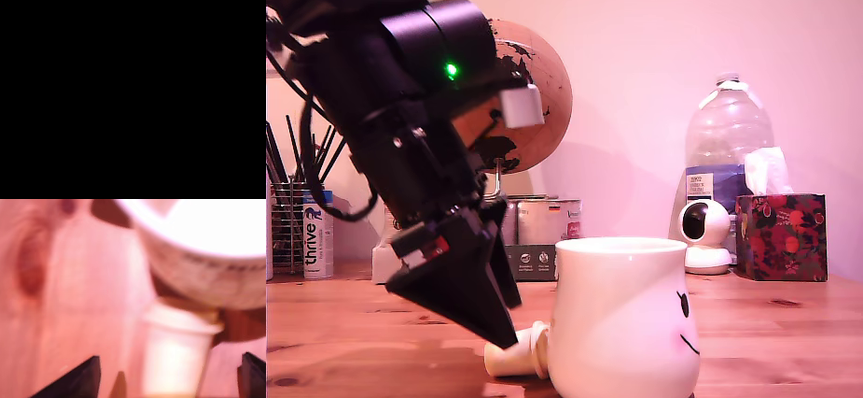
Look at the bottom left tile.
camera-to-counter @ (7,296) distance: 20.2 centimeters
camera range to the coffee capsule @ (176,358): 14.3 centimeters
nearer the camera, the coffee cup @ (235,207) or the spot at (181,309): the spot at (181,309)
